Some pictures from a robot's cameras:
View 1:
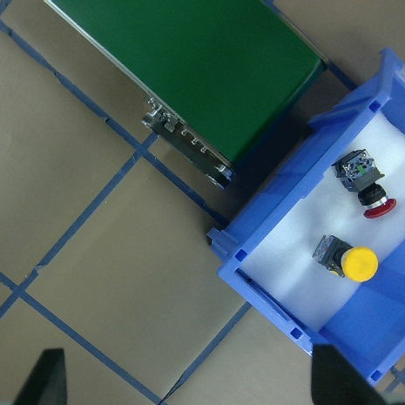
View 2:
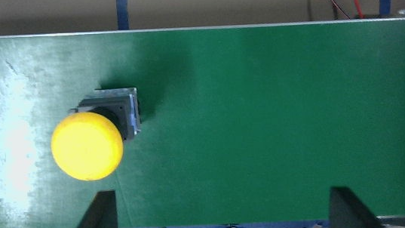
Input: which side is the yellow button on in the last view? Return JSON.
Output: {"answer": "left"}
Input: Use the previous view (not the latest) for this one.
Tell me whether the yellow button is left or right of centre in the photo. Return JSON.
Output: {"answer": "right"}
